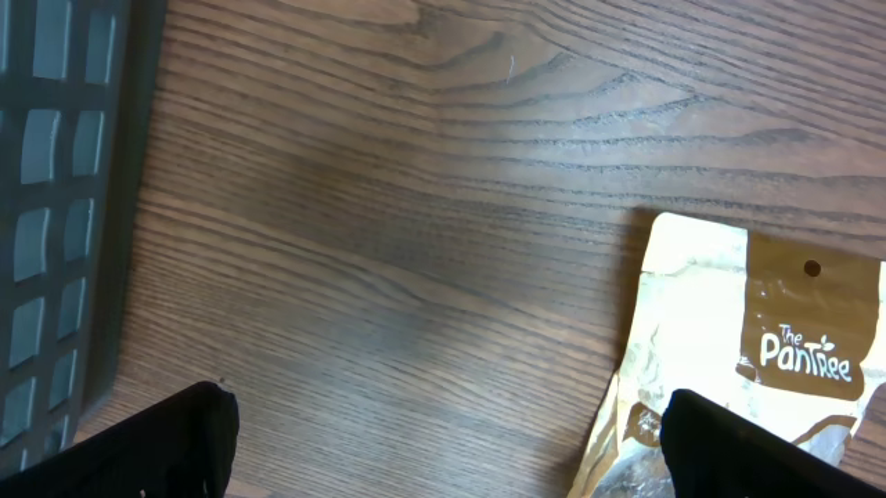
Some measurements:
Q: The gripper tips — how far from the packet seen at (757,327)? Reply in plain English.
A: About 6.5 inches.
